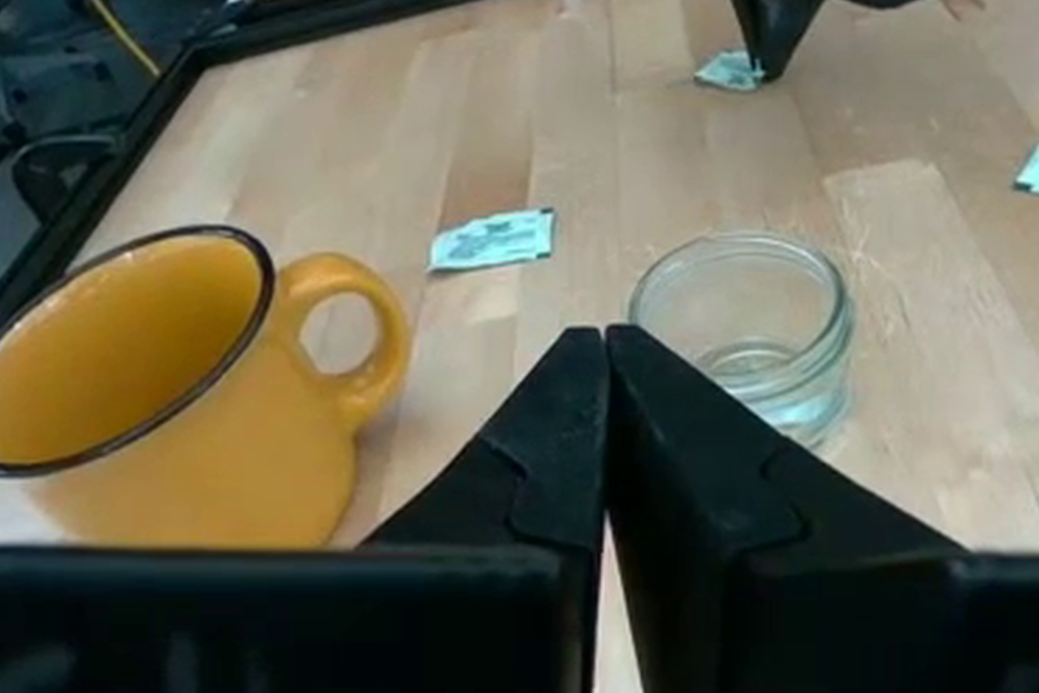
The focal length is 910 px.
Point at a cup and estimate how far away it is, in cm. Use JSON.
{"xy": [742, 301], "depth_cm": 33.1}
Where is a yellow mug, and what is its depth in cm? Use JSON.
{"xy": [186, 304], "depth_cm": 34.5}
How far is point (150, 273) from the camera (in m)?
0.343
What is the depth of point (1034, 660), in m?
0.035
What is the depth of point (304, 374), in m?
0.323
